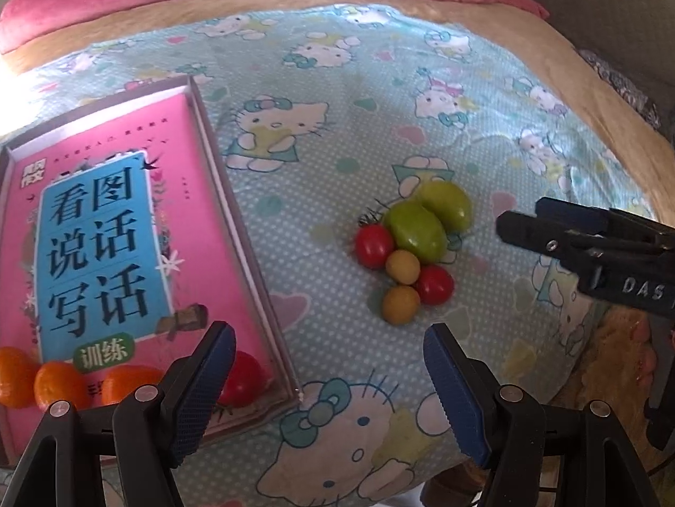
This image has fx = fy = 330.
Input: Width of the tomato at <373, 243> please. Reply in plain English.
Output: Measured across, the tomato at <373, 243> comes to 0.027 m.
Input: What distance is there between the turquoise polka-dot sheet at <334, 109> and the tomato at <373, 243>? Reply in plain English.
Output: The turquoise polka-dot sheet at <334, 109> and the tomato at <373, 243> sit about 0.172 m from each other.
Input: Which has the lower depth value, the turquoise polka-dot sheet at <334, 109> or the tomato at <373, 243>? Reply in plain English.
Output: Depth-wise, of the turquoise polka-dot sheet at <334, 109> and the tomato at <373, 243>, the nearer is the tomato.
